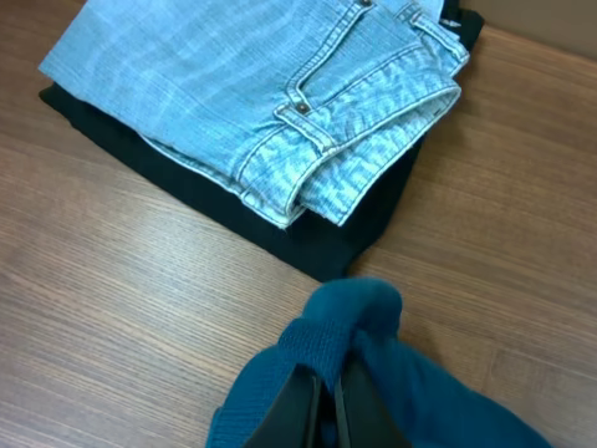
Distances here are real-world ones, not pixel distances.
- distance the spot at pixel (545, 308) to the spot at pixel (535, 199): 0.09 metres.
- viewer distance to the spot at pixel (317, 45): 0.30 metres.
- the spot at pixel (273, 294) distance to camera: 0.31 metres.
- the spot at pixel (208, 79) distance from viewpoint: 0.29 metres.
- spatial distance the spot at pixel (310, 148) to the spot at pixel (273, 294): 0.12 metres.
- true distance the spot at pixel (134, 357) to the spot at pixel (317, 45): 0.27 metres.
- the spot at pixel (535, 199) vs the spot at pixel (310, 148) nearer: The spot at pixel (310, 148).
